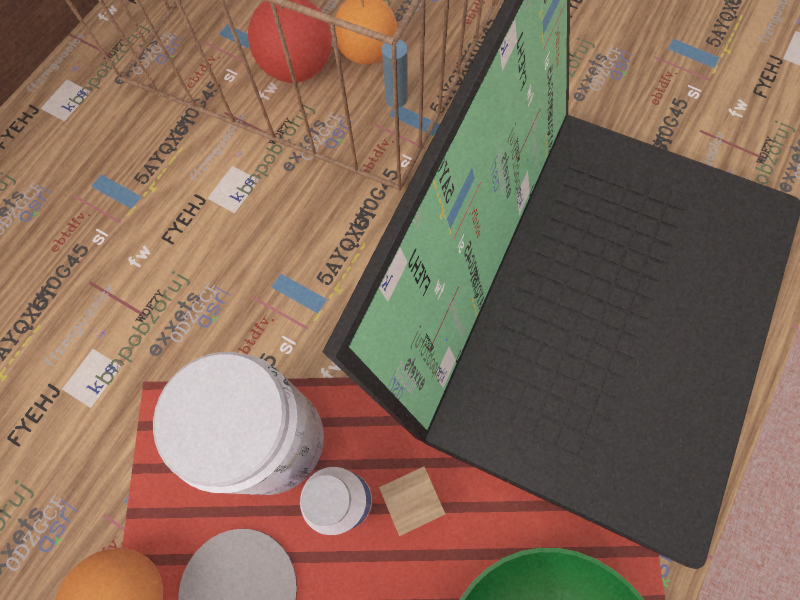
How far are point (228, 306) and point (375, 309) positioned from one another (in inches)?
10.20

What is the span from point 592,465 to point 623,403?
0.058m

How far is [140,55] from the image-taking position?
24.30 inches

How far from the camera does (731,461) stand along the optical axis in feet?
1.514

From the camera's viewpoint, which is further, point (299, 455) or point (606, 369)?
point (606, 369)

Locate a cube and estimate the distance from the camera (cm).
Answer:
[412, 501], 43.2 cm

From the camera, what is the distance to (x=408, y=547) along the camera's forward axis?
0.457 m

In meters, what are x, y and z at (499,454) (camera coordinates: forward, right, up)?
(0.467, 0.080, -0.124)

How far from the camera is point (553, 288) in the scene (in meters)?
0.511

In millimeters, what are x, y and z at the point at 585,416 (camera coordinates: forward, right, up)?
(474, 151, -95)

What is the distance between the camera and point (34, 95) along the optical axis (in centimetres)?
60.6

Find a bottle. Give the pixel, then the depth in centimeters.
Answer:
(335,501), 36.1 centimeters

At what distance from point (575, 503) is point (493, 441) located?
0.077 metres

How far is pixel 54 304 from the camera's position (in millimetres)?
530

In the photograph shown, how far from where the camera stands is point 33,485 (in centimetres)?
47.8

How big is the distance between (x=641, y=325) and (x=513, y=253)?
125mm

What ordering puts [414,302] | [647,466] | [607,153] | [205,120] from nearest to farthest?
[414,302] → [647,466] → [607,153] → [205,120]

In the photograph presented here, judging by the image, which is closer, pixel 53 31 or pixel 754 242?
pixel 754 242

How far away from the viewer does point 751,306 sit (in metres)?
0.503
